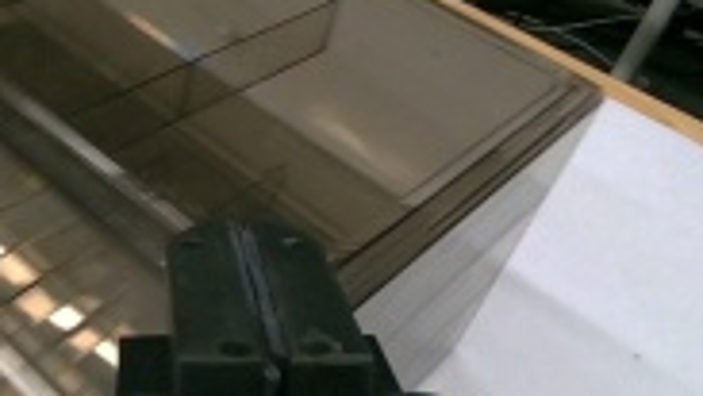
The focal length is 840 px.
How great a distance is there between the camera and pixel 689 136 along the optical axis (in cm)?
46.0

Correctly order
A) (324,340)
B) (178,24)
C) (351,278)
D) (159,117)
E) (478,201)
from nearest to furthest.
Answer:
(324,340), (351,278), (478,201), (159,117), (178,24)

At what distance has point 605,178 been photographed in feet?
1.278

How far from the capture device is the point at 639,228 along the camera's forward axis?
1.209 ft

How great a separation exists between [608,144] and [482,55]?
7.58 inches

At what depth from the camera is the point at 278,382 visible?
0.077m

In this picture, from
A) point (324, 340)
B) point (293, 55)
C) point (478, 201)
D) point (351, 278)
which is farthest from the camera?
point (293, 55)

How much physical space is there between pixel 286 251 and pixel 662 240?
299mm

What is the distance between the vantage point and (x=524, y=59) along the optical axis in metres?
0.231

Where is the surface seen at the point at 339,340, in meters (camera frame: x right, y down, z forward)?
(-0.001, 0.013, 0.080)

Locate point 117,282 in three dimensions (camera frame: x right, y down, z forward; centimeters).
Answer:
(-4.2, 1.5, 14.6)

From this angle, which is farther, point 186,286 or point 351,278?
point 351,278

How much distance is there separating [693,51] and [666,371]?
201.0cm

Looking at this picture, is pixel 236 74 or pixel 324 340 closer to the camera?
pixel 324 340

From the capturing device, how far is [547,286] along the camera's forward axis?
325 millimetres

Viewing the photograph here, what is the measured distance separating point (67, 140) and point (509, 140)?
3.88 inches

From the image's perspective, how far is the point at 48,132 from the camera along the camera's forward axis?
0.152 metres

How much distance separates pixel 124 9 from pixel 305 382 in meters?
0.231

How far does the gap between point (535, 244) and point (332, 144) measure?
0.118 metres

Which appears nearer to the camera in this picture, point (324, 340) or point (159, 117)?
point (324, 340)

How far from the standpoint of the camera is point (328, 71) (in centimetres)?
26.4

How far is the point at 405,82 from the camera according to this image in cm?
25.2

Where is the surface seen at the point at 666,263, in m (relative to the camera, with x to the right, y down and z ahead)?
(0.118, 0.026, 0.355)
